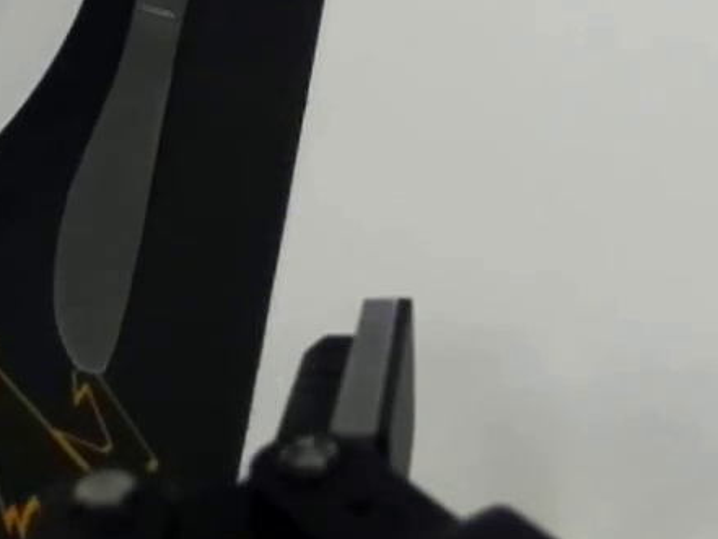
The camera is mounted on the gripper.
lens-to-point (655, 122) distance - 32.0 centimeters.
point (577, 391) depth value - 34.1 centimeters.
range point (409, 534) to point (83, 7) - 22.8 centimeters.
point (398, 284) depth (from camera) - 32.7 centimeters.
